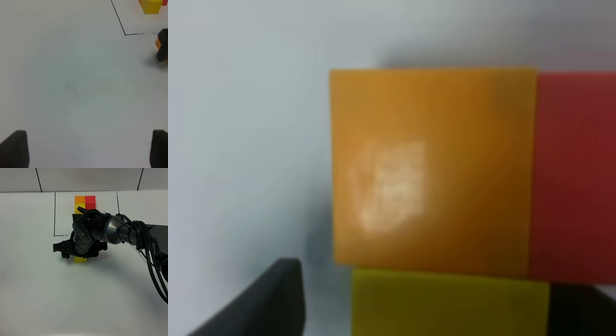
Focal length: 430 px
Input: quick q: the red block located at (574,176) under 7 cm from the cam? (Y/N)
Output: N
Input: Please tell me the depth of point (210,251) as seen from the camera. Report lengths in cm.
Output: 13.5 cm
Input: I want to know how far point (315,222) is from the camera. Report lengths in cm.
Output: 12.9 cm
Input: Roughly how far is the red block located at (574,176) from the orange block located at (434,168) in the actual scene? Report lengths in cm.
Output: 2.9 cm
Input: Looking at this photo, what's the depth of the yellow block located at (448,305)? Report lengths in cm.
Output: 9.7 cm
